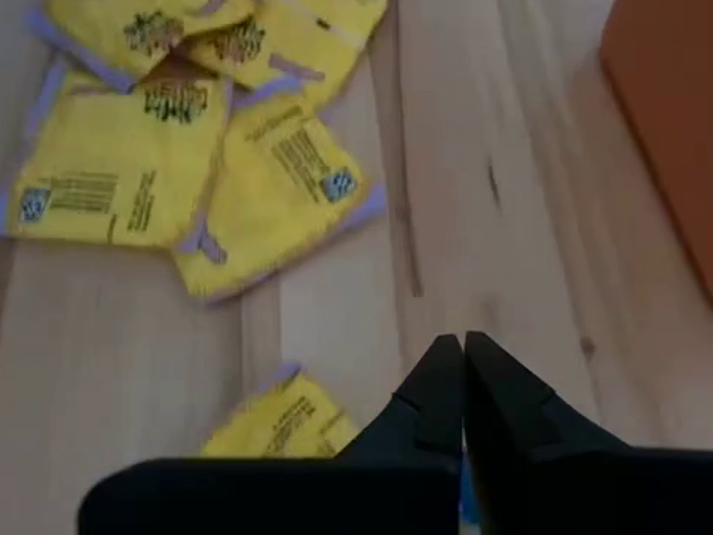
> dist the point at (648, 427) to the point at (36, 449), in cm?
20.7 cm
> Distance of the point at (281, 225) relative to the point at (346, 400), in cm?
6.8 cm
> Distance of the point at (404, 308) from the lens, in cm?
18.2 cm
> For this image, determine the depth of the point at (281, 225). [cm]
18.4 cm
